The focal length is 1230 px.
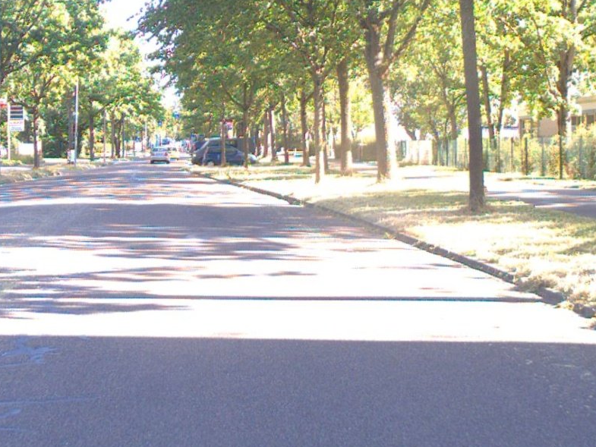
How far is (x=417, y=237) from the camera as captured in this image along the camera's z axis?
2003 cm

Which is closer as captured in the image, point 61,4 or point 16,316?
point 16,316

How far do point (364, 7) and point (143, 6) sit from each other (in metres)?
8.74

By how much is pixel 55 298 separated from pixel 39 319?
4.21 feet

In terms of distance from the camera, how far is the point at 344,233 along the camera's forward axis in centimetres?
2176

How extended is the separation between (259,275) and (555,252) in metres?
3.86

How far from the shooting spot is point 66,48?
66.3 metres

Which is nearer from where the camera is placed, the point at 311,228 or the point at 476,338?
the point at 476,338

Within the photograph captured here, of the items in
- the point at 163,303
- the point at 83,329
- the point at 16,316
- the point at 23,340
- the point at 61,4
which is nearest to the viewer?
the point at 23,340

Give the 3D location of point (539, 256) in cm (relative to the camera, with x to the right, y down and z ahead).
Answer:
(289, 37, 1499)

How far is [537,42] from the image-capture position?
48.9 m

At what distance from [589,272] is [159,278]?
187 inches

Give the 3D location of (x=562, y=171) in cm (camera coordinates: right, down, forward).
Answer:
(971, -186, 4584)

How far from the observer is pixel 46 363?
8.56 m

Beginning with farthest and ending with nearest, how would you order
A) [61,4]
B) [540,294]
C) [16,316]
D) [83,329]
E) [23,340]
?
1. [61,4]
2. [540,294]
3. [16,316]
4. [83,329]
5. [23,340]

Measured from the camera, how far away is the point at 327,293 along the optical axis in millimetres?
12702

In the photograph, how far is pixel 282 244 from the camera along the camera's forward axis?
18894mm

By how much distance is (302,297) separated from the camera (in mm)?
12448

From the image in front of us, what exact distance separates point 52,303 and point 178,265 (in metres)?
3.71

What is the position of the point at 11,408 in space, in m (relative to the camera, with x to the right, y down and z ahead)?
(-1.66, 1.02, 7.09)

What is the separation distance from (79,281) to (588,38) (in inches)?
1608

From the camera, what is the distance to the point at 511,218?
2188 cm

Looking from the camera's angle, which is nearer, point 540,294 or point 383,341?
point 383,341
